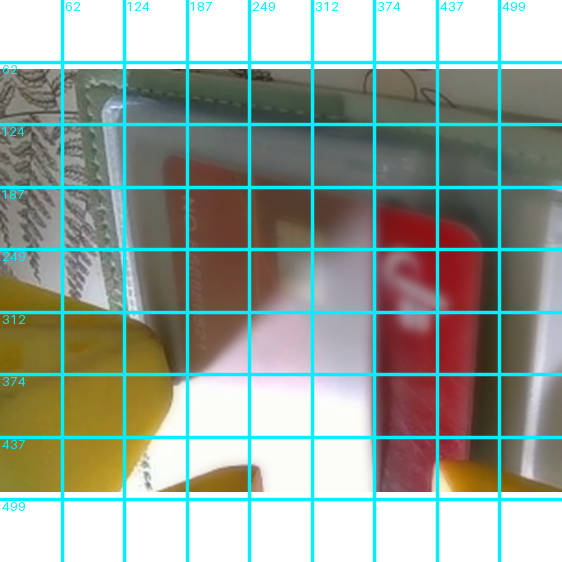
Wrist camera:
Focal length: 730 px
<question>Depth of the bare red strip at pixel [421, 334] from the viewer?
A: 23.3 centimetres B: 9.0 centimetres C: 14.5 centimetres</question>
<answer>B</answer>
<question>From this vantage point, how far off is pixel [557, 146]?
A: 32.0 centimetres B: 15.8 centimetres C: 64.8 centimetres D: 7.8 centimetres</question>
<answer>D</answer>
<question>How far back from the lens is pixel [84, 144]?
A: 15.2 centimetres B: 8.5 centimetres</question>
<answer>A</answer>
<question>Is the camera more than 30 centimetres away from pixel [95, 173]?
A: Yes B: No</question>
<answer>B</answer>
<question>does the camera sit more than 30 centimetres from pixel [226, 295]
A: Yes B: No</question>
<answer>B</answer>
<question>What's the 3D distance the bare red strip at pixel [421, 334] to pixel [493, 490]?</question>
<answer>2.0 centimetres</answer>
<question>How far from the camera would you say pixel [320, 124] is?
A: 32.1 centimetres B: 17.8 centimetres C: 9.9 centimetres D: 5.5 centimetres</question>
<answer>C</answer>
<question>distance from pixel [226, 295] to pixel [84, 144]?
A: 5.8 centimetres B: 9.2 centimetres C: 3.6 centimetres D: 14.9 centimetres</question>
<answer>A</answer>
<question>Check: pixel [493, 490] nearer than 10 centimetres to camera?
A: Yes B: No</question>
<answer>A</answer>
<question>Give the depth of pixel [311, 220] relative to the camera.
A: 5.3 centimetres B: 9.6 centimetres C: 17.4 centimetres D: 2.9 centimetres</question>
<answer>B</answer>
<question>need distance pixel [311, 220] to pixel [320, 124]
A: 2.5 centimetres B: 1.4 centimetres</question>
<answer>B</answer>
